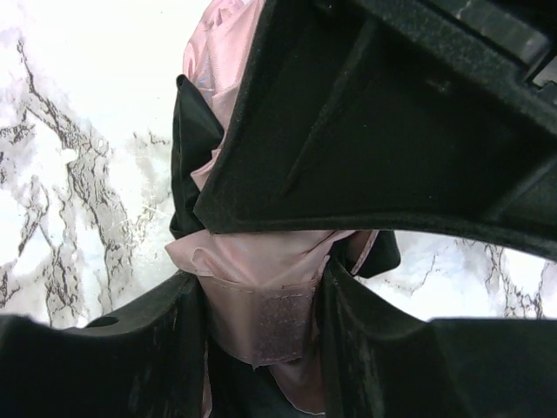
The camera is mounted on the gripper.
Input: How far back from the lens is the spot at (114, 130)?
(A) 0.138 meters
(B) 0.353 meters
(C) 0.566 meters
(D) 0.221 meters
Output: A
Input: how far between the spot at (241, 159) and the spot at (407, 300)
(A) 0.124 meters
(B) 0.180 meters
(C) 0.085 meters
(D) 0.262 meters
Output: A
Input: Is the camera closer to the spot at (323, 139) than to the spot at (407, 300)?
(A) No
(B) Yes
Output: B
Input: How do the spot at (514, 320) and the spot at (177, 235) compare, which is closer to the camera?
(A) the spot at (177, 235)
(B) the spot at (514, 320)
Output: B
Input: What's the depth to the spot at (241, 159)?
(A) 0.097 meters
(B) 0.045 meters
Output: A
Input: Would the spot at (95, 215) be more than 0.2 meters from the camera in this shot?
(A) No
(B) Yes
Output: A
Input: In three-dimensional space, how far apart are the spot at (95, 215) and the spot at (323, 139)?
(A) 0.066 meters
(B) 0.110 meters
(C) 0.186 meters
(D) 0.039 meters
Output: B
